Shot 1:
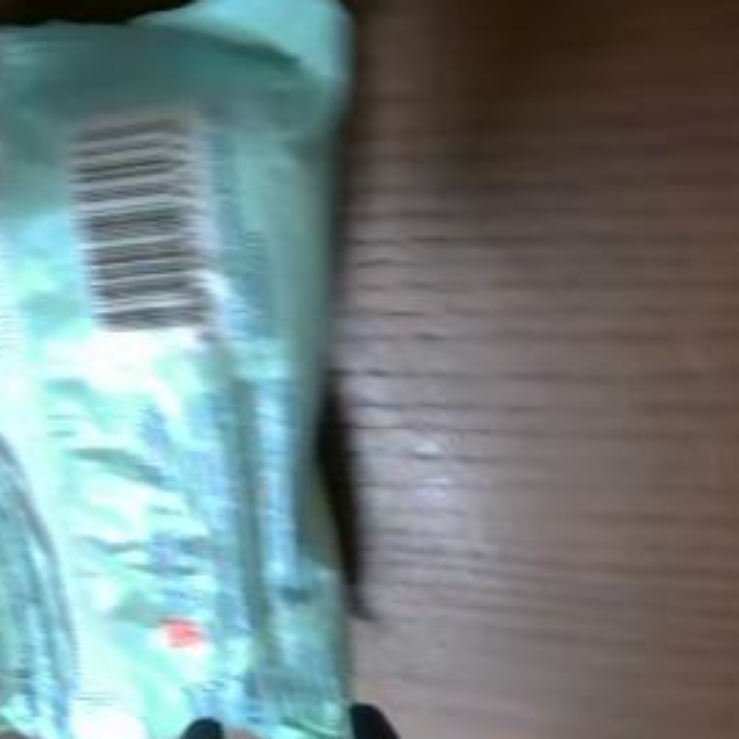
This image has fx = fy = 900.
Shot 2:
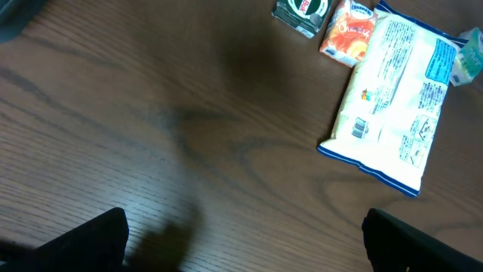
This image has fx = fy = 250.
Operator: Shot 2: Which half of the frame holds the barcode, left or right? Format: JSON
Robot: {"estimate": "right"}
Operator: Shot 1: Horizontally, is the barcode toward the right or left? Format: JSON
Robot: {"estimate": "left"}
